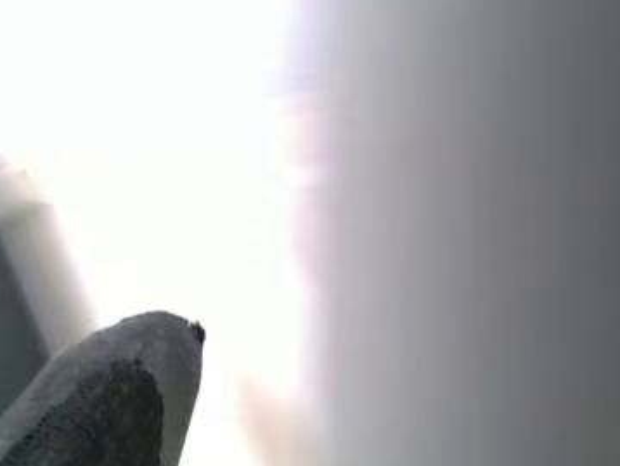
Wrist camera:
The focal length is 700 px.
Query: Depth estimate for pixel [137, 397], please.
Options: 138 mm | 252 mm | 75 mm
Result: 75 mm
Query: Tell me the distance between pixel [137, 397] and pixel [123, 427].
Result: 5 mm
Query: how far pixel [71, 380] from pixel [18, 453]
Result: 12 mm
